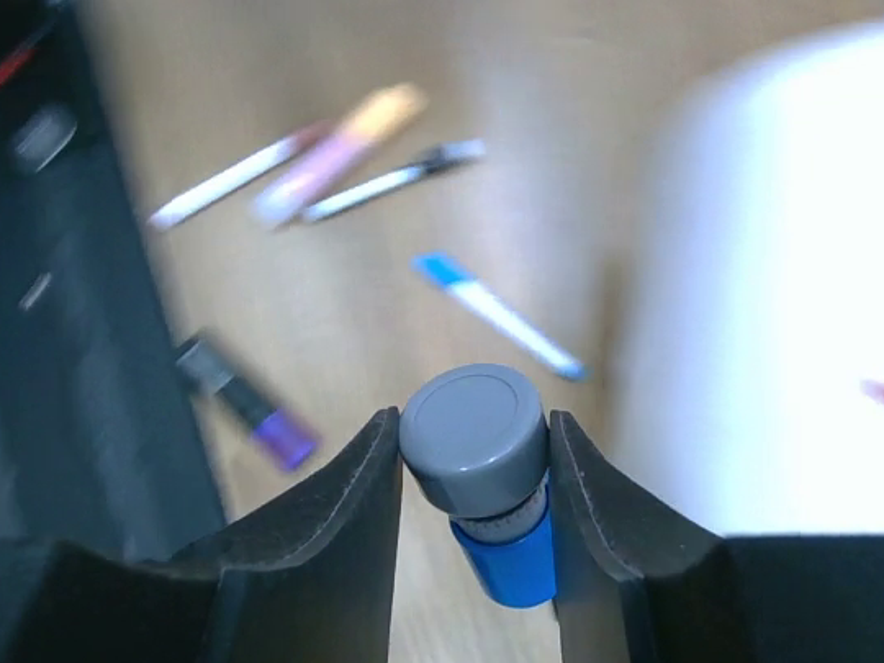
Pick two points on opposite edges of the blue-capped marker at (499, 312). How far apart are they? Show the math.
Actual size: about 12.9 cm
Edges: (421, 255), (584, 375)
Size in pixels = sqrt((584 - 421)^2 + (375 - 255)^2) = 202 px
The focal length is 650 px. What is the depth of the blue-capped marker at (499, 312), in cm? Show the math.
Distance = focal length * actual size / size in pixels = 650 * 12.9 / 202 = 41.5 cm
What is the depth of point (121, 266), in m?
0.411
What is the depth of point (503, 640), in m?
0.394
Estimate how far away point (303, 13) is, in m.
0.427
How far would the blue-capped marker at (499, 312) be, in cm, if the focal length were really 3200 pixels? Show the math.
Distance = focal length * actual size / size in pixels = 3200 * 12.9 / 202 = 204.4 cm
